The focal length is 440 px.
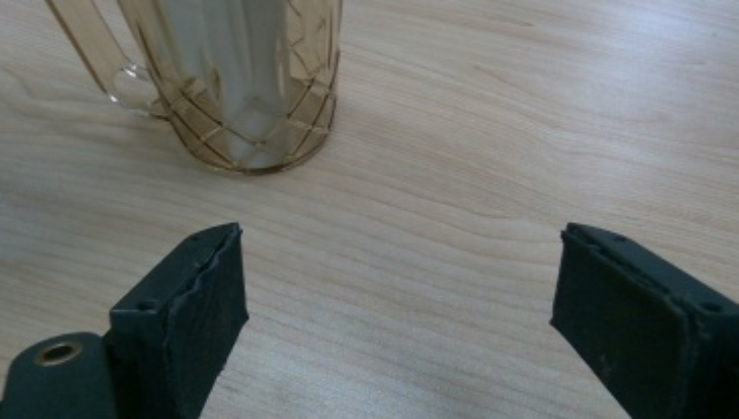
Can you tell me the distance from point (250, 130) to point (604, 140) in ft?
0.524

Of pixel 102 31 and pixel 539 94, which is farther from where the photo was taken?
pixel 539 94

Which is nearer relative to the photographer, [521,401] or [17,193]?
[521,401]

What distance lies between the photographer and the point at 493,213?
17.6 centimetres

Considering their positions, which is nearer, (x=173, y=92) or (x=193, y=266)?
(x=193, y=266)

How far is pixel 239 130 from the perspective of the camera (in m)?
0.162

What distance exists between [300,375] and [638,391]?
9.1 centimetres

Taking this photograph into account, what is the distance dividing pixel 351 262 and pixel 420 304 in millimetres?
29

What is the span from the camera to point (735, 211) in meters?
0.185

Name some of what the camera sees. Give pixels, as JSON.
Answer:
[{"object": "amber glass mug", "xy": [237, 69]}]

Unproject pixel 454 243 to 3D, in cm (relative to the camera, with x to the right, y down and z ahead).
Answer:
(3.2, 1.3, 16.6)

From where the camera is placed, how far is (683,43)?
26.5 centimetres

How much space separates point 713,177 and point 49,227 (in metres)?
0.274

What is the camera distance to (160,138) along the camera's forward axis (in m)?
0.189

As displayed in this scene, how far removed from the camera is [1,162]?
17.5cm

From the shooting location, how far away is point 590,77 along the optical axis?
0.237 meters

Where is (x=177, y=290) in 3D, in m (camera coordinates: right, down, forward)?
(-0.030, 0.013, 0.068)

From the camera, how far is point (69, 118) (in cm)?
19.3
